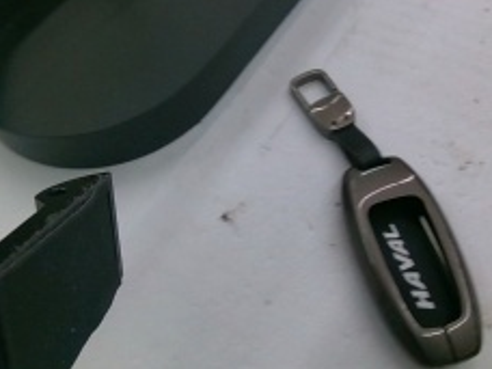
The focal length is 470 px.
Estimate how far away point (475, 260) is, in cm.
20.0
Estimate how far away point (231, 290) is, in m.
0.200
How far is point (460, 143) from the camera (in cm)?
22.9
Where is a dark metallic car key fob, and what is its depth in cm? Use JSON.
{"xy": [413, 262], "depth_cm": 18.5}
